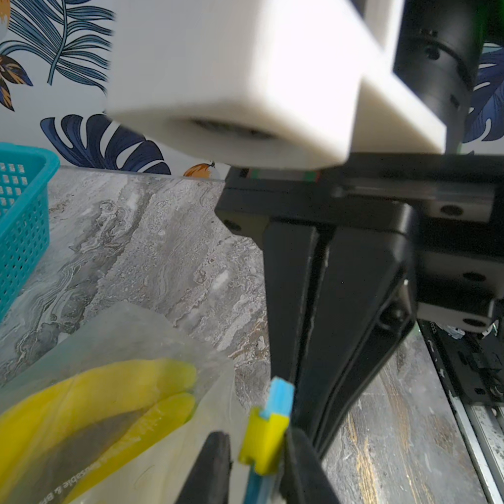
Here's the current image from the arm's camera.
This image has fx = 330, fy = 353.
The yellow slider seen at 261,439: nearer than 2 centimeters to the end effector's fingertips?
Yes.
